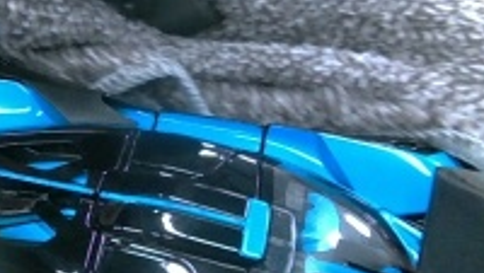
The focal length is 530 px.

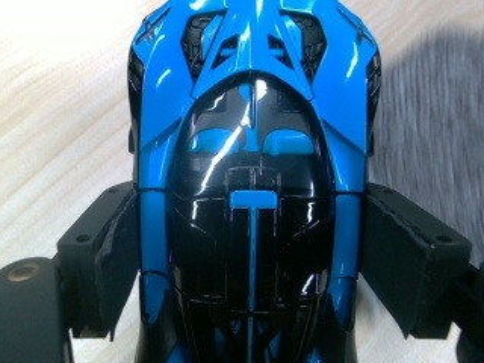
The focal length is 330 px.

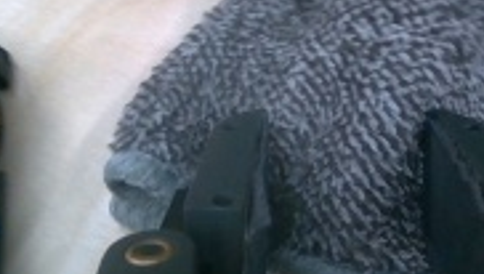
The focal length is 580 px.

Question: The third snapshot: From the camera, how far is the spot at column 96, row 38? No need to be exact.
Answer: 6 inches.

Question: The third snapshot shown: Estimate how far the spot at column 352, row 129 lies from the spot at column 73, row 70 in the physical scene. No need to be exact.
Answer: 3 inches.

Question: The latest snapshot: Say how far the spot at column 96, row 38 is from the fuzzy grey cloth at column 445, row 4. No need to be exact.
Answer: 3 inches.

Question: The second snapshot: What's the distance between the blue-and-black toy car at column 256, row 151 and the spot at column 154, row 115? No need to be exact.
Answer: 1 inch.

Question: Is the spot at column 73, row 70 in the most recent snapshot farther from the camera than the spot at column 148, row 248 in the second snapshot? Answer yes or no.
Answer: Yes.

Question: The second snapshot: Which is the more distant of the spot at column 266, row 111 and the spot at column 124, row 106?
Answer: The spot at column 124, row 106.

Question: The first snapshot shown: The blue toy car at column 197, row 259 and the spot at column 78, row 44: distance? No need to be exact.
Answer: 2 inches.

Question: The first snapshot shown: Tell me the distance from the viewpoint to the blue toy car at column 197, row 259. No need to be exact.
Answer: 4 inches.

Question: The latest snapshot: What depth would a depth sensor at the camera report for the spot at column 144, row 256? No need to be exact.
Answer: 3 inches.

